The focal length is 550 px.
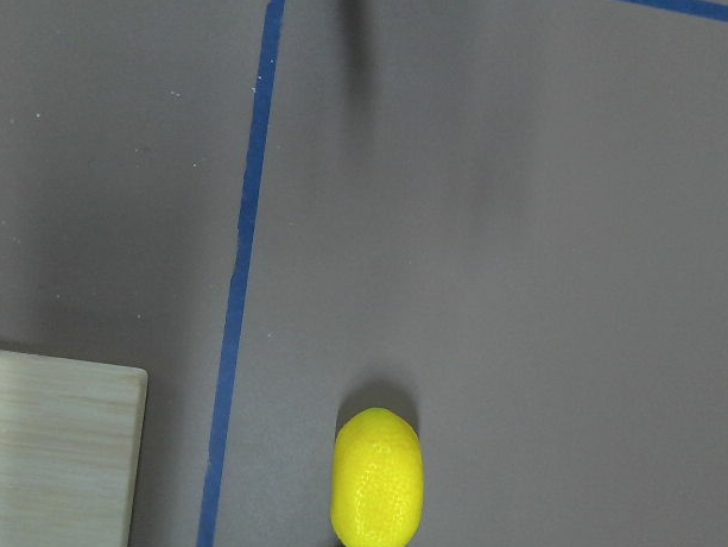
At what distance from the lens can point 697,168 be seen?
0.341 metres

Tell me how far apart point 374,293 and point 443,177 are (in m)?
0.081

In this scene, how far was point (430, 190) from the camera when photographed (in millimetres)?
330

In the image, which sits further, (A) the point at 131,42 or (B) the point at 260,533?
(B) the point at 260,533

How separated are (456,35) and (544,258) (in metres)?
0.144

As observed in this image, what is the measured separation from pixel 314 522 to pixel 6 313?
22.0 centimetres

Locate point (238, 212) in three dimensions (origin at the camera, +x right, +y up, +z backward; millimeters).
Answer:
(-74, 36, -323)

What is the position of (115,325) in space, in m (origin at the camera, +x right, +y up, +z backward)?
(-0.145, -0.030, -0.322)

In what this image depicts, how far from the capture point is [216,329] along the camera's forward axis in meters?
0.326

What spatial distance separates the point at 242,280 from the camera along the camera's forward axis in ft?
1.068

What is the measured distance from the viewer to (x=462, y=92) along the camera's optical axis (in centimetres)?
32.8

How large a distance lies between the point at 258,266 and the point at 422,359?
0.114 metres

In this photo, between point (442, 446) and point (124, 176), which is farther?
point (442, 446)

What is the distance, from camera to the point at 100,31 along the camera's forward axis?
0.310 metres

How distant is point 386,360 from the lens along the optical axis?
0.335 m

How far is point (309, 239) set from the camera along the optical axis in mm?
327

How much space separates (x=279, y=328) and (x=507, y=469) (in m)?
0.168

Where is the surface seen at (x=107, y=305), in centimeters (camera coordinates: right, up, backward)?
(-15.0, -1.8, -32.1)

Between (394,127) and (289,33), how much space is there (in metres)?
0.081

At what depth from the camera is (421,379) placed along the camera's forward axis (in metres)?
0.337
